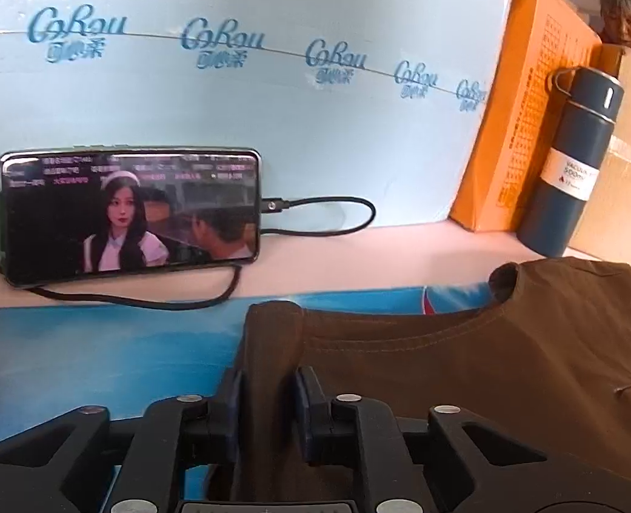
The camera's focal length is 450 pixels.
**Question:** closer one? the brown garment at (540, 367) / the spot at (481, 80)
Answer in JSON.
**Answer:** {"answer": "brown garment at (540, 367)"}

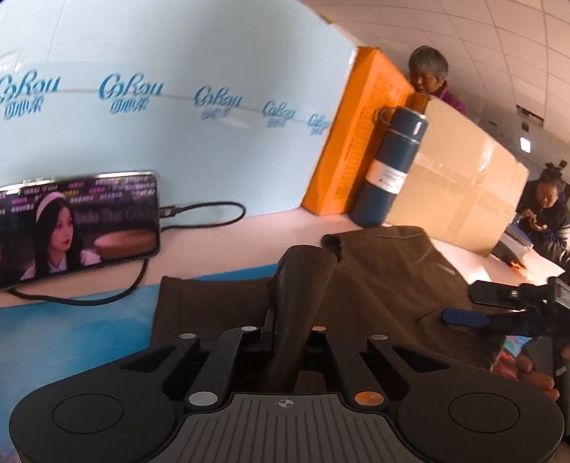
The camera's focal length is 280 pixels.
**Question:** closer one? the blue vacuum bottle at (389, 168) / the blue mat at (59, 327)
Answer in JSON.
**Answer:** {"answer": "blue mat"}

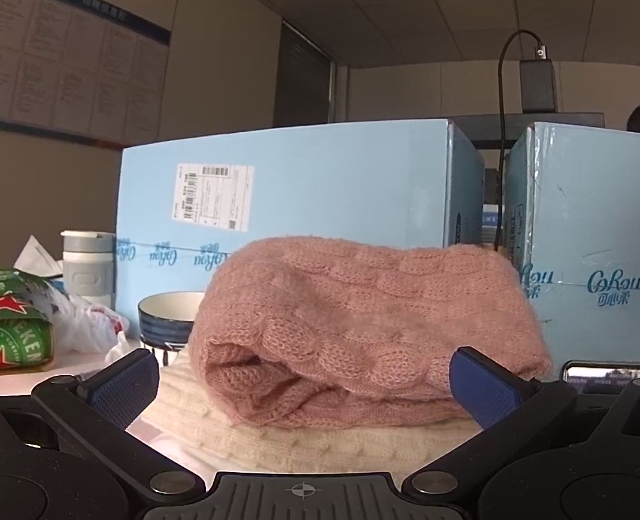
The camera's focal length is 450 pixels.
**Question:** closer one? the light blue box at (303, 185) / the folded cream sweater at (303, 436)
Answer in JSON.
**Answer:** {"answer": "folded cream sweater"}

